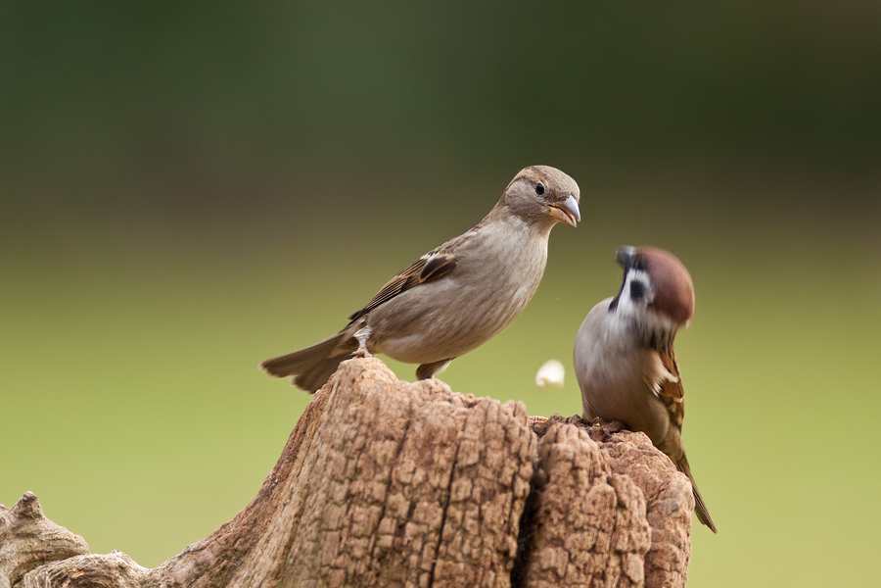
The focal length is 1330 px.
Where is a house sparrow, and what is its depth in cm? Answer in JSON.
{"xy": [451, 286], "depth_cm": 52.3}
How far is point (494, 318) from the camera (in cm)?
52.3
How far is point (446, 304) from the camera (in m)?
0.520
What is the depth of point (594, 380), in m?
0.454
